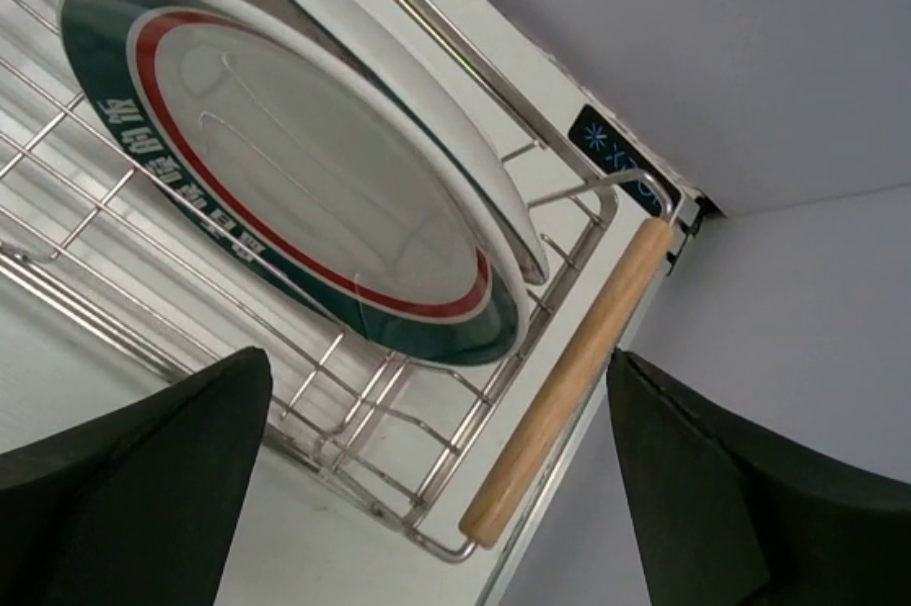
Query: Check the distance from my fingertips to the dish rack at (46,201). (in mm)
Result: 260 mm.
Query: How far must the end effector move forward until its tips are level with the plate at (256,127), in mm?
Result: 125 mm.
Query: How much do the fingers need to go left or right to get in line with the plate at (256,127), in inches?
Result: 3.0 in to the left.
